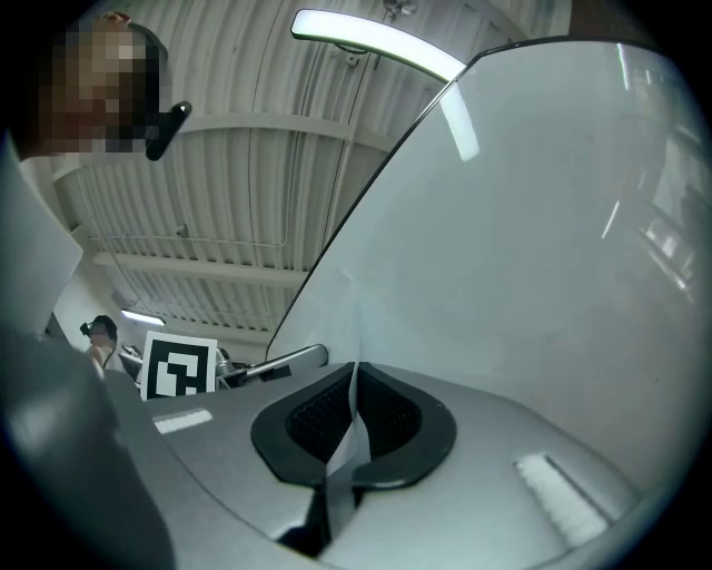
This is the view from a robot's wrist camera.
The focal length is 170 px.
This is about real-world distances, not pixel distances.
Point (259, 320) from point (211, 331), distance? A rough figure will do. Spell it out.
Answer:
one hundred two centimetres
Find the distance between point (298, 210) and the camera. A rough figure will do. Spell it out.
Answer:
one hundred forty-one centimetres
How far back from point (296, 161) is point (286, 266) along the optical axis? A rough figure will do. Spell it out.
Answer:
seventy-one centimetres
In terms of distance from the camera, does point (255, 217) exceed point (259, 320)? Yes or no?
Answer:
no
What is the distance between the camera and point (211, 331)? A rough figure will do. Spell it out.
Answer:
two hundred twenty-nine centimetres
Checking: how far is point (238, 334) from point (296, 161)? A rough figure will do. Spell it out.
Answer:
two hundred seventy-nine centimetres
